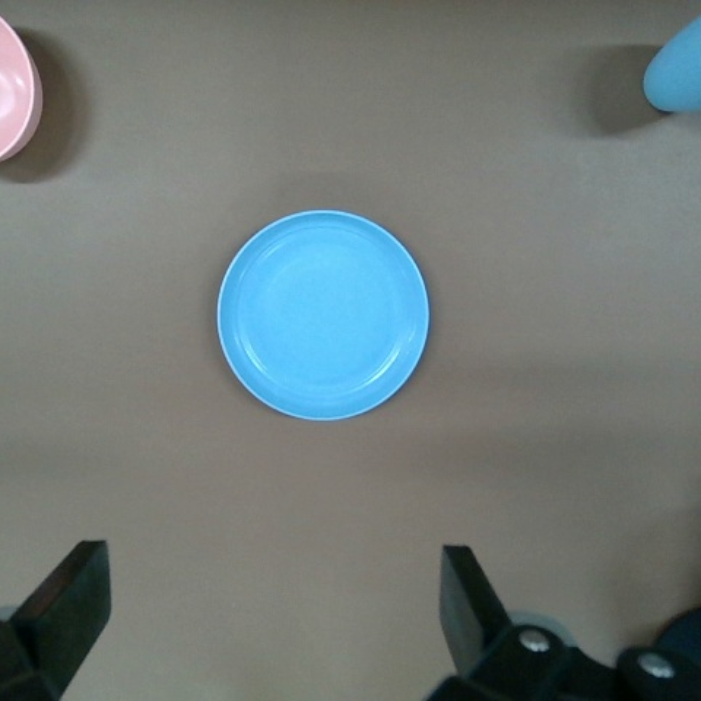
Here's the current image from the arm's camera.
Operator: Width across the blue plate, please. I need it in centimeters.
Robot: 20.1
